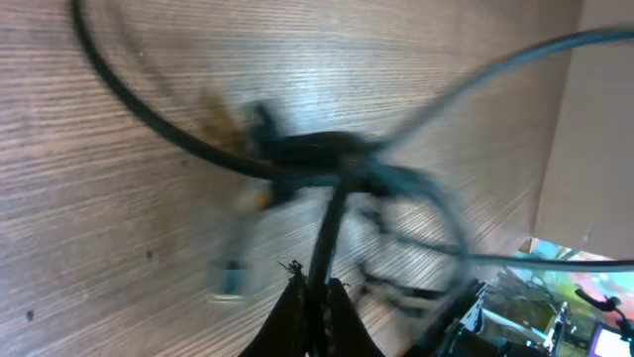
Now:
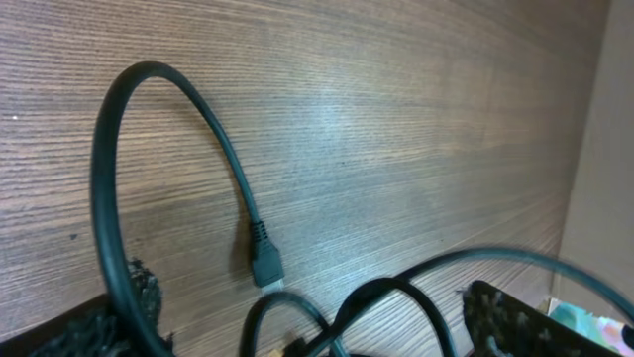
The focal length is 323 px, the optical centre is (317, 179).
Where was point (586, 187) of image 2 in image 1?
[562, 137]
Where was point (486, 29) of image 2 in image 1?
out of view
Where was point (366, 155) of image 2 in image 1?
[390, 103]
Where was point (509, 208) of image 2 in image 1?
[499, 155]
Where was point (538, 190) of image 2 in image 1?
[522, 140]
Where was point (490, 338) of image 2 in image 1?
on the gripper
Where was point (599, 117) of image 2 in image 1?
[574, 70]
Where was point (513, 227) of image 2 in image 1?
[502, 173]
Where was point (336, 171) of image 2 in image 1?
[367, 117]
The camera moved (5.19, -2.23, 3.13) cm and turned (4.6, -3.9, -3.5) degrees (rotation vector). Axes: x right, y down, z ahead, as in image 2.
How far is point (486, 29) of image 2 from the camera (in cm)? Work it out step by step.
Match in image 1: out of view, so can't triangulate
Depth: about 35.4 cm
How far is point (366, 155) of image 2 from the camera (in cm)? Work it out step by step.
Match in image 1: (390, 103)
Lens distortion: small
Without the rotation = (390, 103) rotated by (-4.6, 3.9, 3.5) degrees = (416, 134)
Disparity in x = 416 - 366 = 50 px
Pixels from centre = 416 - 317 = 99 px
Depth = (focal length * move right - pixels from centre * move ahead) / disparity = (323 * 5.19 - 99 * 3.13) / 50 = (1676.37 - 309.87) / 50 = 1366.5 / 50 = 27.3 cm
